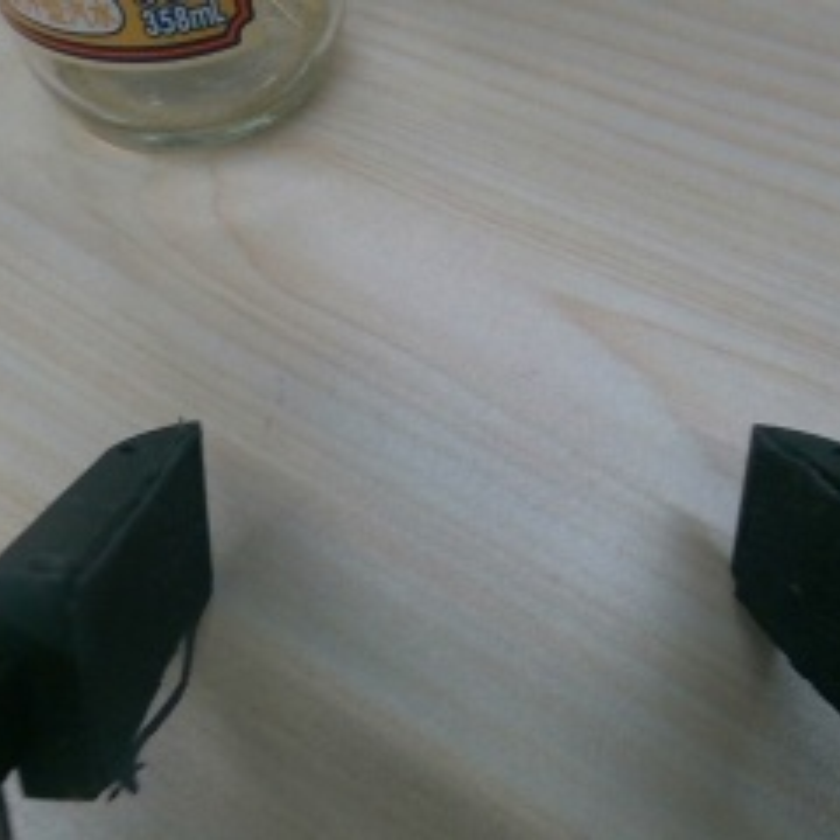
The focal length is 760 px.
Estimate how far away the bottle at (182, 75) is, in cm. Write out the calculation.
Real span ≈ 5.0 cm
Opposite edges: (36, 75), (320, 75)
Span in pixels = 320 - 36 = 284 px
Depth = focal length · real span / span in pixels = 760 · 5.0 / 284 = 13.4 cm
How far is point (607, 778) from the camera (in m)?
0.093
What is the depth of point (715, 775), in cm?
9.3
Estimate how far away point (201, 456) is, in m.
0.086
